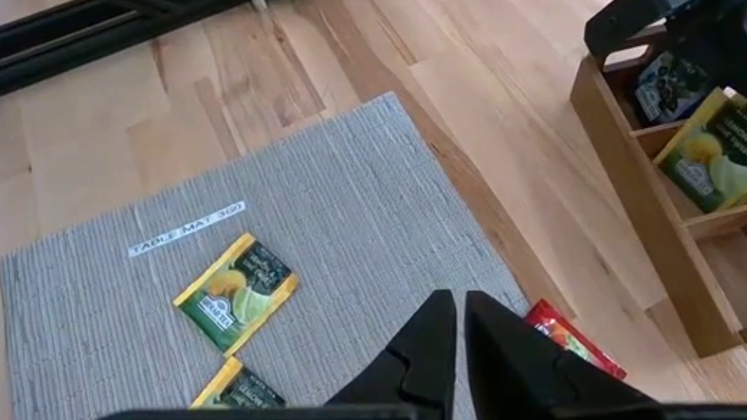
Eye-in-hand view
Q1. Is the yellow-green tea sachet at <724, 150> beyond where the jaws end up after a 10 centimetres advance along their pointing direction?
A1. yes

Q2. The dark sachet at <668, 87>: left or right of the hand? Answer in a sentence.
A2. Relative to my fingers, the dark sachet at <668, 87> is on my right.

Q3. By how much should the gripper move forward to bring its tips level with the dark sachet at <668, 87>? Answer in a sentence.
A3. To be level with the dark sachet at <668, 87>, the gripper must still advance 11.3 inches.

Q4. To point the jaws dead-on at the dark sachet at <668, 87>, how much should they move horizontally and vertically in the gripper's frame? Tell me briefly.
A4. Go 7.3 inches right and 1.2 inches up.

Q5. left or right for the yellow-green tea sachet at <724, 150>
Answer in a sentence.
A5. To center on the yellow-green tea sachet at <724, 150>, the arm must translate right.

